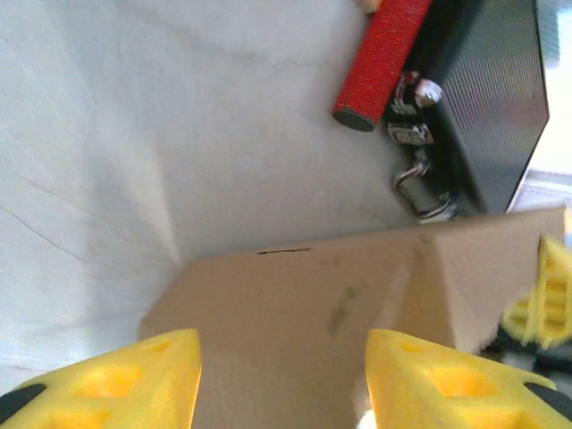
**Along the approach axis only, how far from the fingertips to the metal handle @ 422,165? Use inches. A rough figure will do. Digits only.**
11

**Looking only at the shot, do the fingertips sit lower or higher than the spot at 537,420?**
higher

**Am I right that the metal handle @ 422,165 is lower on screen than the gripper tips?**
no

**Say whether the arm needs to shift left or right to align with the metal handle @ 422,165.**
right

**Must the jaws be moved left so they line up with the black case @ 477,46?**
no

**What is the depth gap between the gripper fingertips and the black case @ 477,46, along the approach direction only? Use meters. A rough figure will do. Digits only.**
0.27

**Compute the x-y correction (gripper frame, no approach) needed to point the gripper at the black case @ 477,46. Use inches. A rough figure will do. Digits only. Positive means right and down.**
[7, -3]

